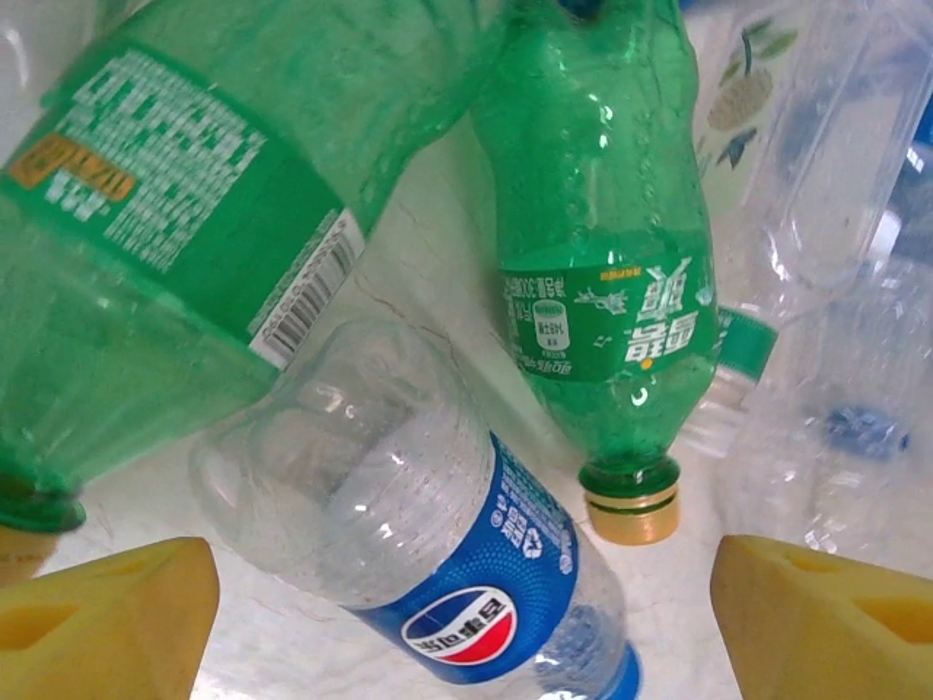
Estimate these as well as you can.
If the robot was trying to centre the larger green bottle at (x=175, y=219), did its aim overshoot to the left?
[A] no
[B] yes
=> [A]
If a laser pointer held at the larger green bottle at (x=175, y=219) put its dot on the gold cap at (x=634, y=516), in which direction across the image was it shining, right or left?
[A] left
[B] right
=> [B]
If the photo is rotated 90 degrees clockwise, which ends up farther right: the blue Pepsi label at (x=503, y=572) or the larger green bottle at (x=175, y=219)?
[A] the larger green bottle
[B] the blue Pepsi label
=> [A]
